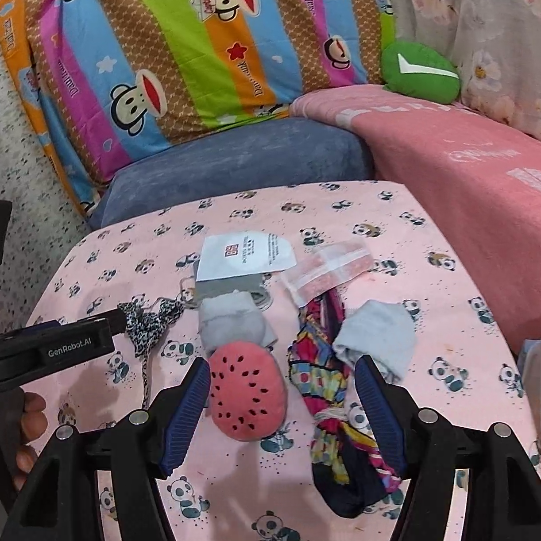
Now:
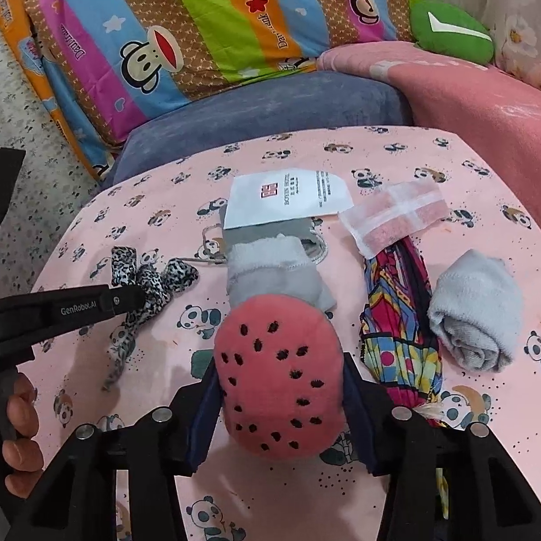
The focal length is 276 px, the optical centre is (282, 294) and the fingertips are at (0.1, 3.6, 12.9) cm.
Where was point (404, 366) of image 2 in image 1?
[316, 383]
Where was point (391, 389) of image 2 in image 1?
[306, 398]
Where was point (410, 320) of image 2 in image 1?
[324, 351]
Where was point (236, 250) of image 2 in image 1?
[204, 303]
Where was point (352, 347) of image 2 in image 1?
[286, 370]
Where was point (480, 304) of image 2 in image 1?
[369, 339]
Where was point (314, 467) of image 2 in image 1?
[257, 453]
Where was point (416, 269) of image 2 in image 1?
[335, 314]
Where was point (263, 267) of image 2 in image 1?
[223, 315]
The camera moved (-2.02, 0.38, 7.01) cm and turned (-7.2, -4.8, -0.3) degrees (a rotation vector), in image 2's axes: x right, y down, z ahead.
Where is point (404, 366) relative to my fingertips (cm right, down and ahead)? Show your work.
Same point in image 1: (316, 383)
Lens distortion: too large to triangulate
Depth by eye ≈ 12.3 cm
Right of the camera ≈ 6.0 cm
Down from the camera ≈ 3.6 cm
Offset = (right, down, depth) − fingertips = (6.0, 3.6, 12.3) − (0.1, 3.6, 12.9) = (5.9, 0.0, -0.6) cm
Between the fingers? no
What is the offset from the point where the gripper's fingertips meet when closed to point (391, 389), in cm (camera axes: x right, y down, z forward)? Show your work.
Same point in image 1: (306, 398)
Lens distortion: too large to triangulate
Depth by eye ≈ 12.0 cm
Right of the camera ≈ 5.2 cm
Down from the camera ≈ 4.6 cm
Offset = (right, down, depth) − fingertips = (5.2, 4.6, 12.0) − (0.1, 3.6, 12.9) = (5.1, 1.0, -0.9) cm
Between the fingers? no
